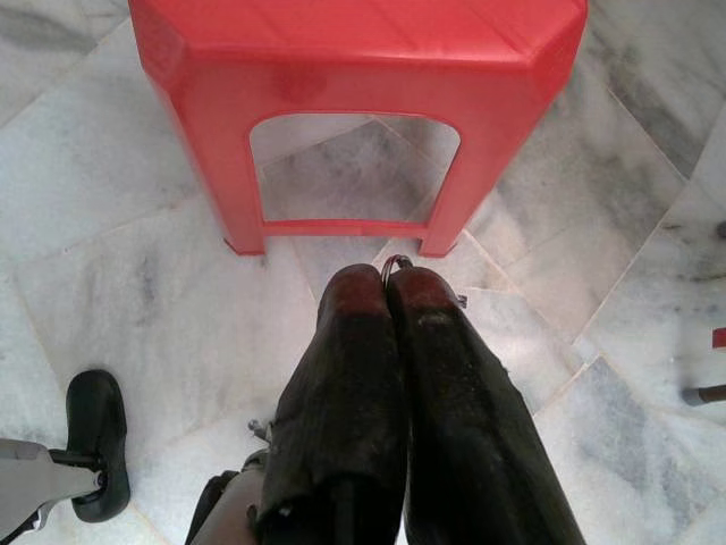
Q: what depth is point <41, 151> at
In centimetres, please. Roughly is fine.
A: The camera is 67 centimetres from point <41, 151>.
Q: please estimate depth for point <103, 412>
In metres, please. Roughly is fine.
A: It's 0.59 metres away.
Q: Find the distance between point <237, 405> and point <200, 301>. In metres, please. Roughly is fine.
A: Around 0.16 metres, point to point.
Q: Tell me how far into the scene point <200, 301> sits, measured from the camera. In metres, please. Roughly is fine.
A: Depth: 0.65 metres.
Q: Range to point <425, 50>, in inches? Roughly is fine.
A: 10 inches, roughly.
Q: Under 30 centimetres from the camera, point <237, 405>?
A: no
